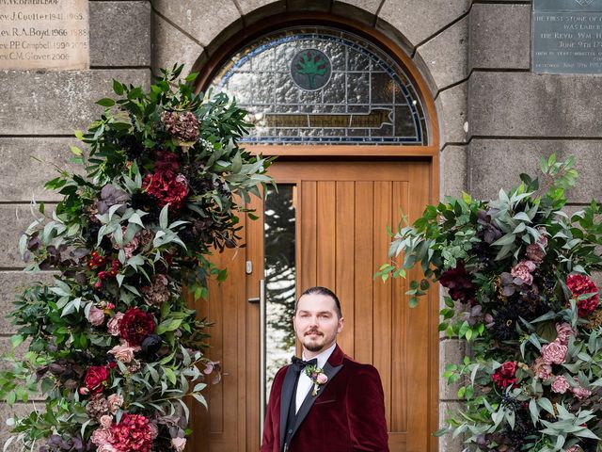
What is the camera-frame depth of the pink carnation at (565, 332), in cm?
365.2
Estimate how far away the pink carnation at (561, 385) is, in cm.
360.7
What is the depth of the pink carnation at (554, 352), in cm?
361.1
